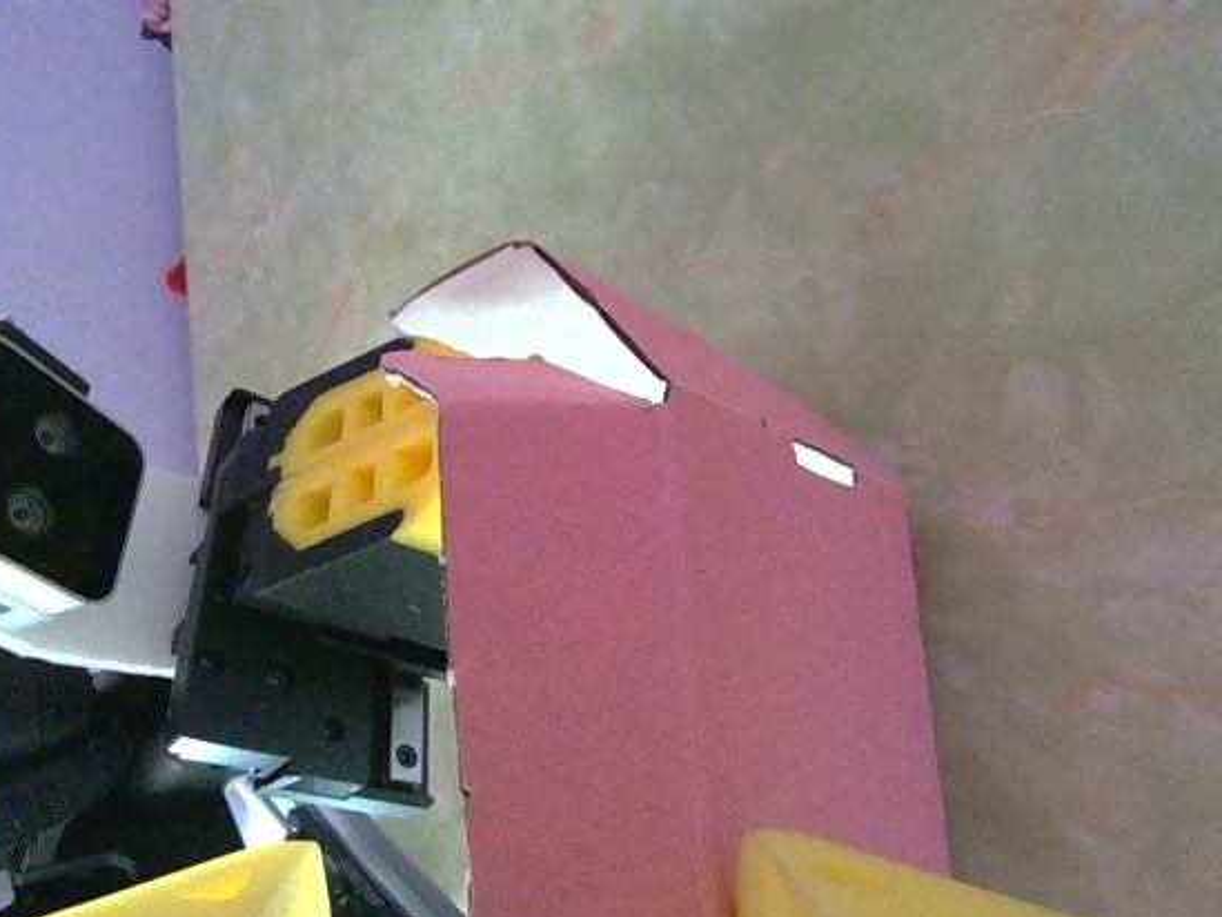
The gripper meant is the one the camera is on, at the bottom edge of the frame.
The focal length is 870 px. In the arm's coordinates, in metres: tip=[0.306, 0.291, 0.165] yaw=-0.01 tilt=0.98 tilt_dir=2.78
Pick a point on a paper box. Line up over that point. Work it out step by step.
Paper box: at (691, 662)
Where the gripper would land: (532, 875)
Gap right in the picture ≈ 0.005 m
Gap up in the picture ≈ 0.021 m
Picture right, in the arm's axes = (cos(yaw), sin(yaw)) = (cos(-0.01), sin(-0.01)) = (1.000, -0.010)
Picture up, in the arm's axes = (-sin(yaw), cos(yaw)) = (0.010, 1.000)
Move = gap right × picture right + gap up × picture up = 0.005 × (1.000, -0.010) + 0.021 × (0.010, 1.000) = (0.005, 0.021) m
Target = tip + move = (0.306, 0.291) + (0.005, 0.021) = (0.311, 0.312) m
Distance to move = √(0.005² + 0.021²) = 0.022 m
Lined up before moving (within 0.02 m)? 0.022 ≥ 0.02, so no
